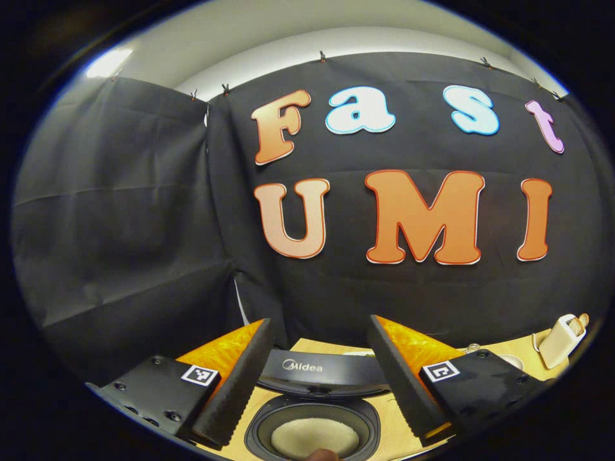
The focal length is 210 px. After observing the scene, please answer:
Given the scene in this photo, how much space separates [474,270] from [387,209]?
0.350 m

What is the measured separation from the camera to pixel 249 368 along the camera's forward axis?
8.3 cm

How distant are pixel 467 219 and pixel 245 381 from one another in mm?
622

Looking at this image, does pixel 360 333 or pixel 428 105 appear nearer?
pixel 428 105

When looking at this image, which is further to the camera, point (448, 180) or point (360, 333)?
point (360, 333)

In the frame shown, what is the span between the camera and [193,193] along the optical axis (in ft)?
2.514

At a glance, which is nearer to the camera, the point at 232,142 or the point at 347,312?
the point at 347,312

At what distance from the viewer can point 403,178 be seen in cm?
52.6

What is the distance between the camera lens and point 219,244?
2.871 ft

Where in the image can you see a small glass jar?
(474, 347)

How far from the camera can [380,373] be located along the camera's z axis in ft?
0.451

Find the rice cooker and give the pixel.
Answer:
(314, 422)

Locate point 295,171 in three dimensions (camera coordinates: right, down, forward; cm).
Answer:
(-4.3, -23.5, 69.6)

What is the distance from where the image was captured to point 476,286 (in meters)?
0.440

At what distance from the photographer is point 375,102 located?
531 millimetres

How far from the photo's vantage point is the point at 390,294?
59.3cm

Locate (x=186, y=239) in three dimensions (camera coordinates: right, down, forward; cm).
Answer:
(-48.1, 4.0, 71.0)

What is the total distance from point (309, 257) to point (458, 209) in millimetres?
519

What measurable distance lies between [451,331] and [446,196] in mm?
508

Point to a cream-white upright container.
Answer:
[558,340]
